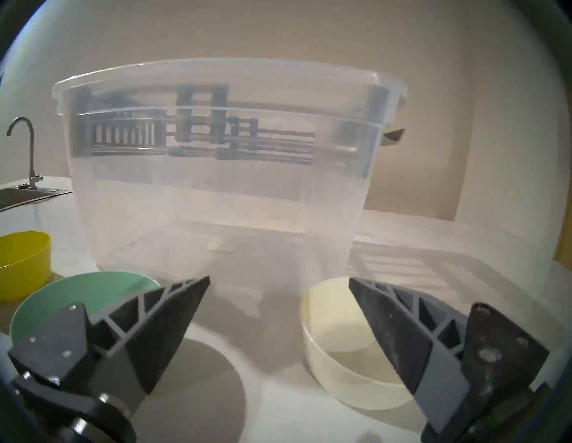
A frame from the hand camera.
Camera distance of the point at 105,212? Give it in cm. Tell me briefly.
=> The camera is 22.7 centimetres from the point at 105,212.
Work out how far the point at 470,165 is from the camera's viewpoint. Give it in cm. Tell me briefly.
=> Roughly 93.9 centimetres.
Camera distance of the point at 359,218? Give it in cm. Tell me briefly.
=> About 23.0 centimetres.
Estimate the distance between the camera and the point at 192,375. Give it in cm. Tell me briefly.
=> Approximately 14.4 centimetres.
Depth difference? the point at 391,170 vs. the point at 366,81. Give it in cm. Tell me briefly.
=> Looks like 86.0 centimetres.
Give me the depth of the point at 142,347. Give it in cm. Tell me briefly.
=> Close to 6.0 centimetres.
